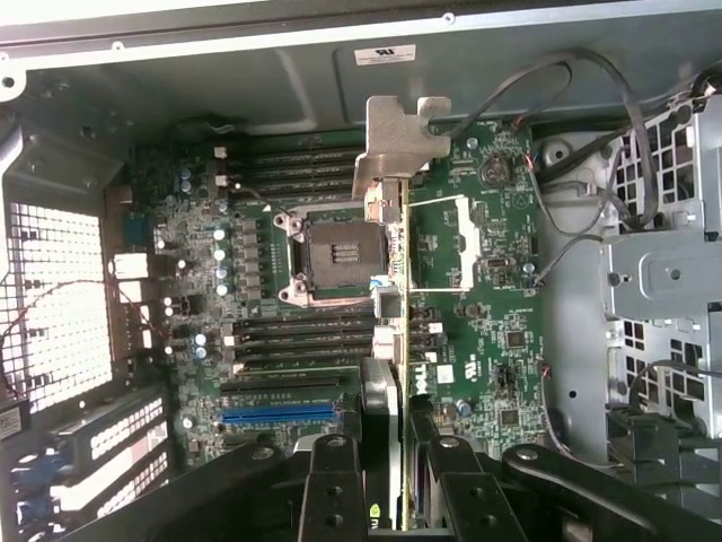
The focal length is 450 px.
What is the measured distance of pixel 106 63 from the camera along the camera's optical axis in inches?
7.43

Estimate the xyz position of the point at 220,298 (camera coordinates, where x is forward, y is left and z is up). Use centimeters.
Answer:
(33.6, 10.5, -1.7)

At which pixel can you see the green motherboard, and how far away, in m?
[478, 306], 0.329 m

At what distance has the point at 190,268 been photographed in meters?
0.34

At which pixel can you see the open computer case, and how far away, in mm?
(283, 78), 244 mm

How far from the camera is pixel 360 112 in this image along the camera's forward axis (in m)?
0.30

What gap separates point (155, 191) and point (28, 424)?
0.601ft

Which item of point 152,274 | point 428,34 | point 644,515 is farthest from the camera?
point 152,274

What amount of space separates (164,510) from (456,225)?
0.28 meters

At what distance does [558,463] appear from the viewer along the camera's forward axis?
9.9cm

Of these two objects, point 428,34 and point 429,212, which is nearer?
point 428,34

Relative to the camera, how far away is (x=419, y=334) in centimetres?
32.5

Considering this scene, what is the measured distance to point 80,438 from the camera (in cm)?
23.7

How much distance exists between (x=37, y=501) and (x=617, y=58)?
38.6 cm

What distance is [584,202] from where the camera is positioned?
34.0 centimetres

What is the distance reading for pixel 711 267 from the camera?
0.25 m

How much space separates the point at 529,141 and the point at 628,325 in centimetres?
15.5

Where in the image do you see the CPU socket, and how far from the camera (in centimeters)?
[337, 260], 33.0 centimeters

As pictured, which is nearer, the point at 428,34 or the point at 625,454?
the point at 428,34

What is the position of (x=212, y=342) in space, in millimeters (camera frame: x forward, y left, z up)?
(337, 112, -50)

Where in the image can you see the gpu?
(390, 338)
